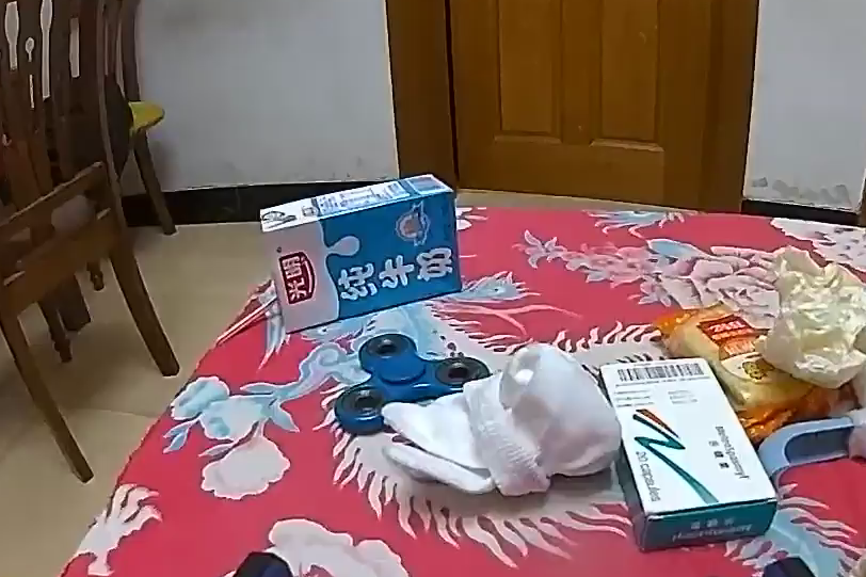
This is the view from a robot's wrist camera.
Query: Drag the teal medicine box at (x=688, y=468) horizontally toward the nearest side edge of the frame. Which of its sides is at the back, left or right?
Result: Left
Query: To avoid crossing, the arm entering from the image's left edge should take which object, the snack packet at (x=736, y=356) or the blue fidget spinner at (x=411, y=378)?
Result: The blue fidget spinner
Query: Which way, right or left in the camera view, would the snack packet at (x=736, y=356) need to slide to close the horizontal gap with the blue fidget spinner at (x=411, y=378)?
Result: Left
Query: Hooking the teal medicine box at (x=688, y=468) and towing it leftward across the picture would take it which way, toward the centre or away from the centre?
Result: Toward the centre
